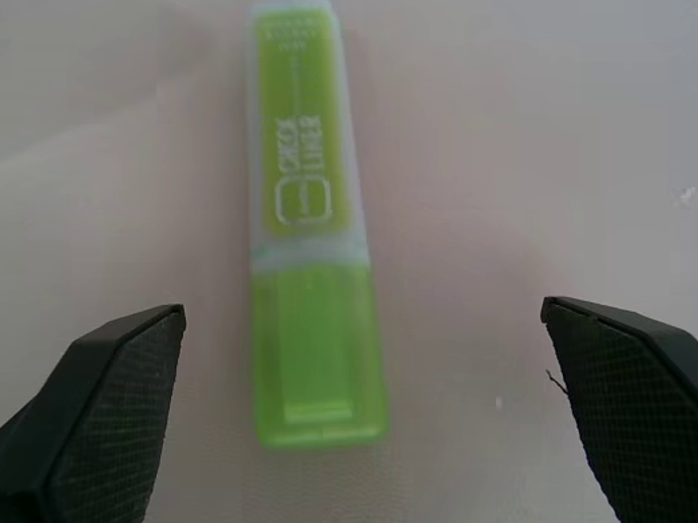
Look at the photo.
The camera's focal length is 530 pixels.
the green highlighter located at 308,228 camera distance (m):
0.12
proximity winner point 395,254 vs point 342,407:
point 342,407
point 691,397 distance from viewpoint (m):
0.07
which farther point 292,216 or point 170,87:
point 170,87
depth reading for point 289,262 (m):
0.11
